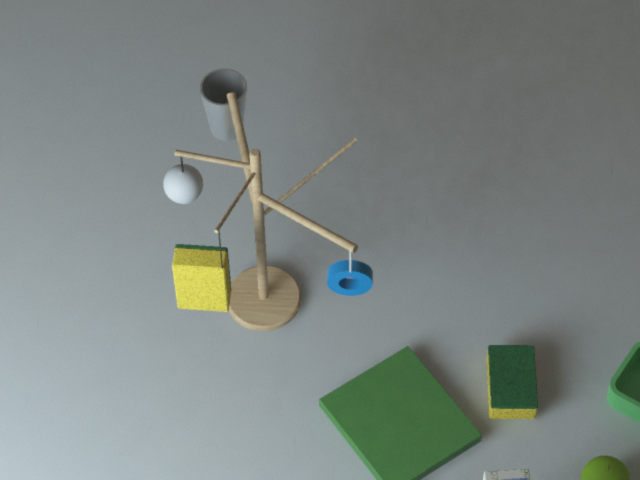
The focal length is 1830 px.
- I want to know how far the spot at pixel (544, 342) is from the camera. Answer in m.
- approximately 2.80 meters
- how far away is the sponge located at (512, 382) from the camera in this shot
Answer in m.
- approximately 2.72 meters
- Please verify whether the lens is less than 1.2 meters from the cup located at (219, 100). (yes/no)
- no
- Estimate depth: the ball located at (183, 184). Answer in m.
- approximately 2.58 meters
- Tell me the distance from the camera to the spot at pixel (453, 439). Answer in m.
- approximately 2.69 meters
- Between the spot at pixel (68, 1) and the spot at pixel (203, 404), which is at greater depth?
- the spot at pixel (68, 1)
